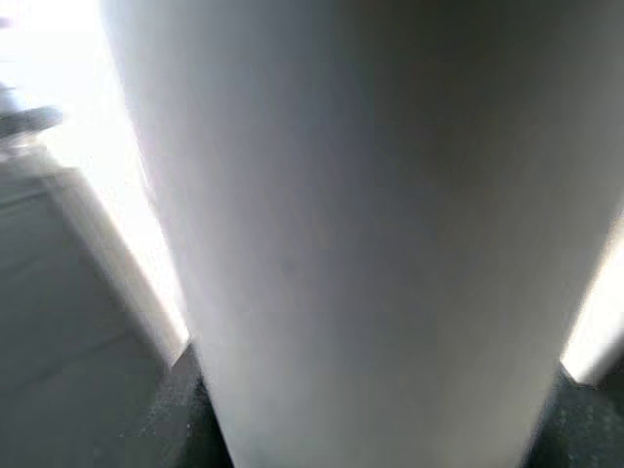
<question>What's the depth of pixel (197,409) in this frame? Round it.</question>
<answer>~6 cm</answer>
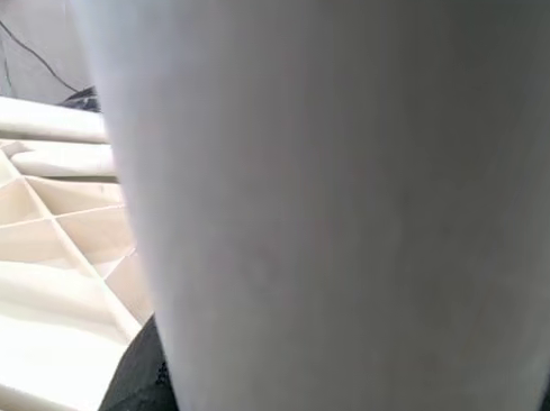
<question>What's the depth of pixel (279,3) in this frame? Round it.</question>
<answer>~4 cm</answer>
